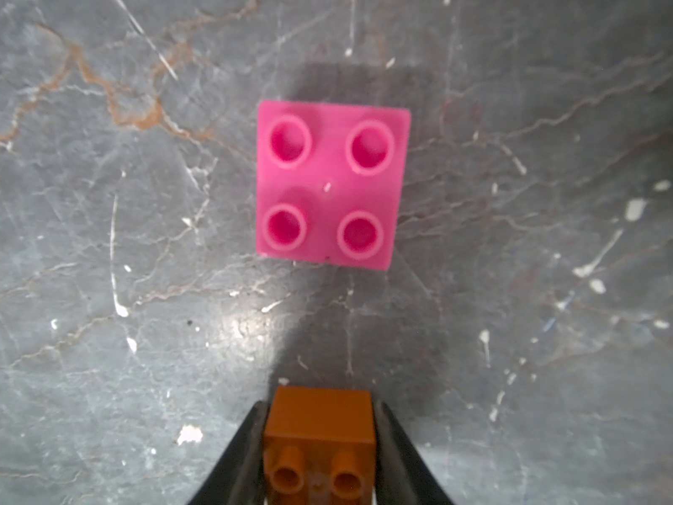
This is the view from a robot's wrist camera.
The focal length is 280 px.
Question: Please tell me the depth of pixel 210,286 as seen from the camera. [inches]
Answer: 3.5in

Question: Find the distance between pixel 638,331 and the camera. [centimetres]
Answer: 8.5cm

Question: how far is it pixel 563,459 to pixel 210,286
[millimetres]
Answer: 128mm

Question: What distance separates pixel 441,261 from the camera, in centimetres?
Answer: 8.4cm

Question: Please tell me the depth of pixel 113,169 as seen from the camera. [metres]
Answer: 0.082m

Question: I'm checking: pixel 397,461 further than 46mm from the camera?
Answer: Yes

